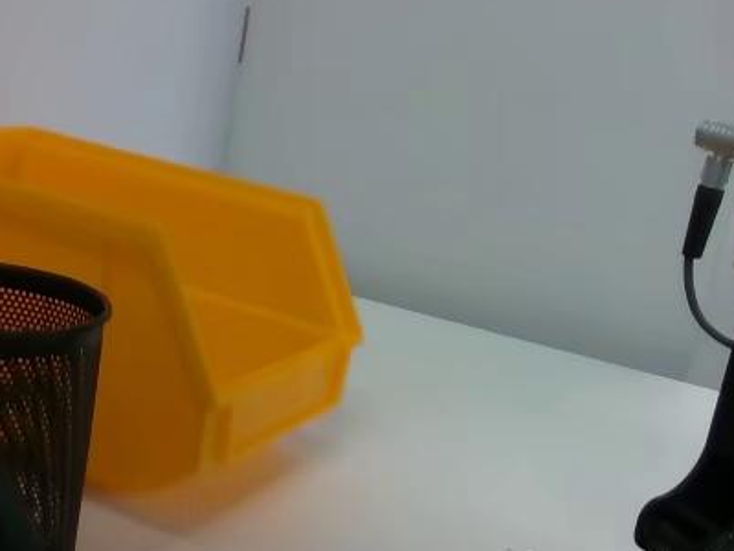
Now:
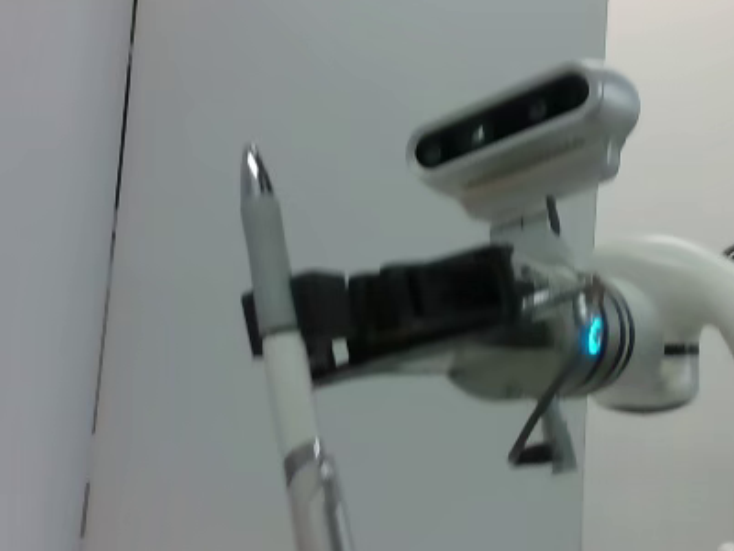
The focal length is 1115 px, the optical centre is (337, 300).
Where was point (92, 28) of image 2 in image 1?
out of view
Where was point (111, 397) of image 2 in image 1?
out of view
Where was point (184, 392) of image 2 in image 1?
out of view
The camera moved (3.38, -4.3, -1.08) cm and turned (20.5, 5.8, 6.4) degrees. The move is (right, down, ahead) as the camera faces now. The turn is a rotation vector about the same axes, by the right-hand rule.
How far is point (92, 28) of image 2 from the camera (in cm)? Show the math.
In image 1: out of view, so can't triangulate
Depth ≈ 88.2 cm
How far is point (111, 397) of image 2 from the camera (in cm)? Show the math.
In image 1: out of view, so can't triangulate
Depth ≈ 92.8 cm
